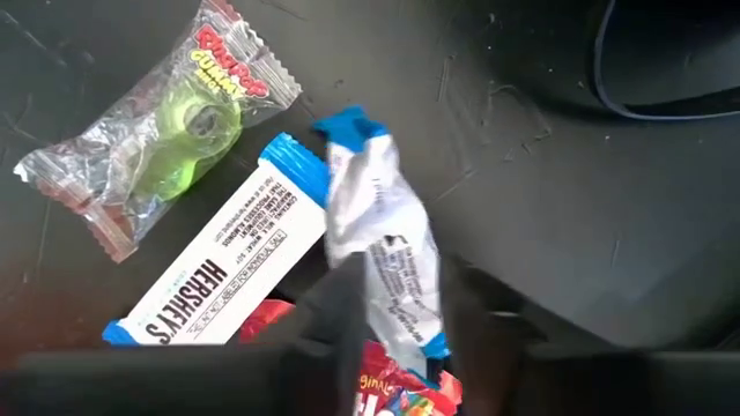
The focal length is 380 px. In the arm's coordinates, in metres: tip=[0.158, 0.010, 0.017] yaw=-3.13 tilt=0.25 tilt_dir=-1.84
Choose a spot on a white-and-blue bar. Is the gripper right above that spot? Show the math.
White-and-blue bar: at (382, 247)
Going straight down, the gripper lands at: (404, 269)
Error right in the picture ≈ -0.007 m
Error up in the picture ≈ 0.006 m
Picture right, in the arm's axes = (cos(yaw), sin(yaw)) = (cos(-3.13), sin(-3.13)) = (-1.000, -0.012)
Picture up, in the arm's axes = (-sin(yaw), cos(yaw)) = (0.012, -1.000)
Move = error right × picture right + error up × picture up = -0.007 × (-1.000, -0.012) + 0.006 × (0.012, -1.000) = (0.007, -0.006) m
Goal = tip + move = (0.158, 0.010) + (0.007, -0.006) = (0.165, 0.004) m
Length of the move = √(0.007² + (-0.006)²) = 0.009 m
Lined up (within 0.02 m)? 0.009 < 0.02, so yes
